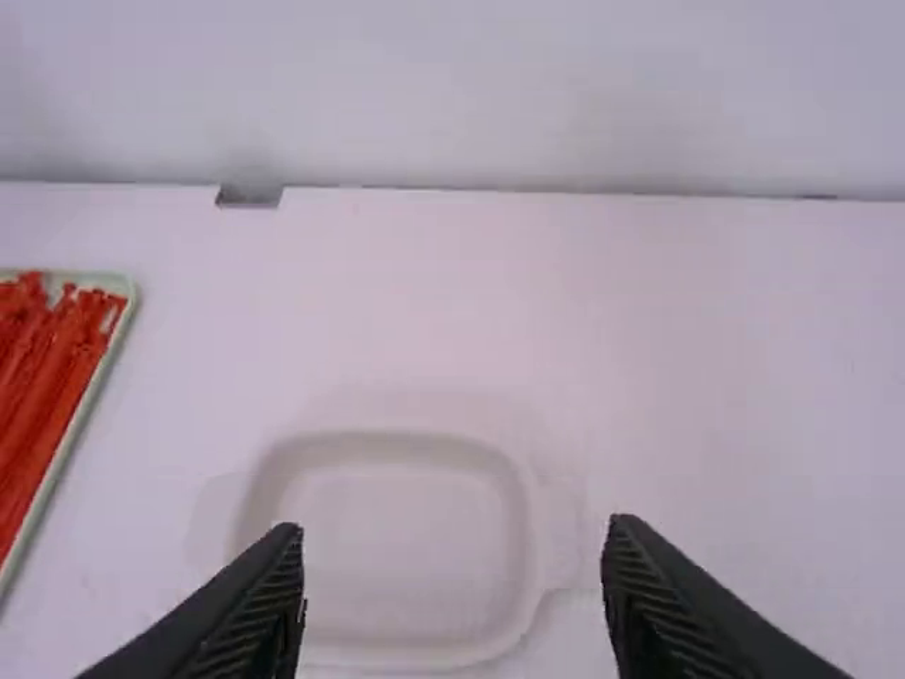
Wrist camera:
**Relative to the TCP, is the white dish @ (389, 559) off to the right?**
No

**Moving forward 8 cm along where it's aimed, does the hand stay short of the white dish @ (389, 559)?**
Yes

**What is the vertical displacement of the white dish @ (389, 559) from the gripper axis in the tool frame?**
21.1 cm down

